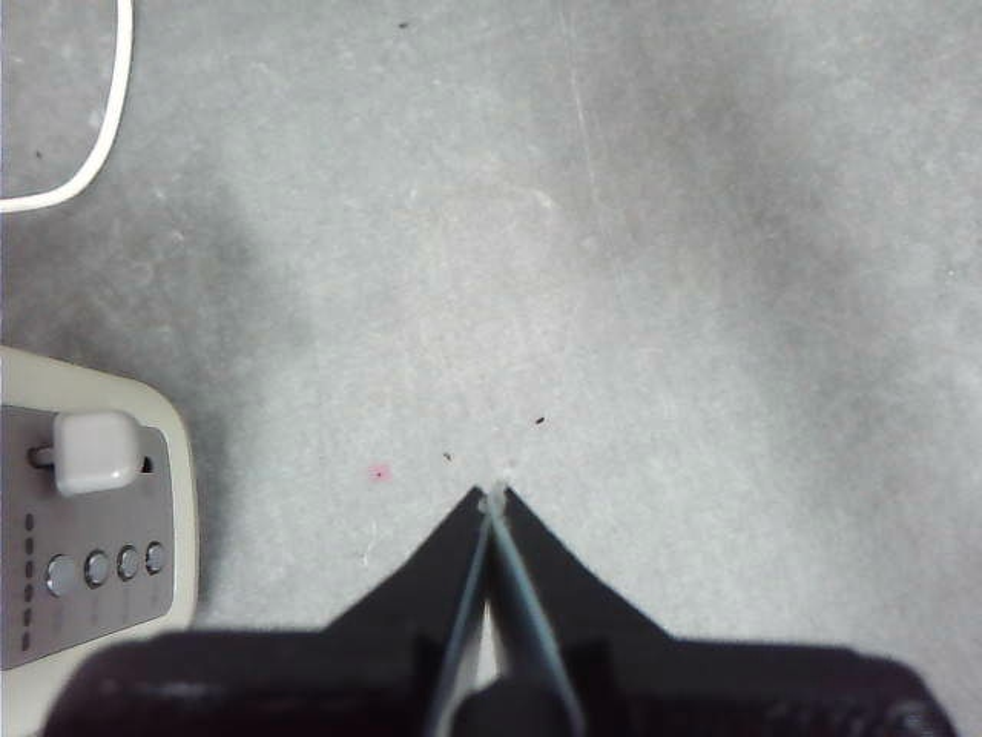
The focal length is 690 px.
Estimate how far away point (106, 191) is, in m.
0.391
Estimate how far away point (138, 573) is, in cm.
28.5
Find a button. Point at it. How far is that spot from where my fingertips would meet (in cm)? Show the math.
Where the fingertips would meet: pixel (502, 500), depth ≈ 13.4 cm
Button: pixel (97, 449), depth ≈ 23.7 cm
Ahead = object depth - fingertip depth = 23.7 - 13.4 = 10.3 cm
Right of the fingertips ≈ -13.8 cm
Down from the fingertips ≈ 0.2 cm
Total distance = √(ahead² + right² + down²) = √(10.3² + (-13.8)² + 0.2²) = 17.2 cm
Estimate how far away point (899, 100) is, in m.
0.389
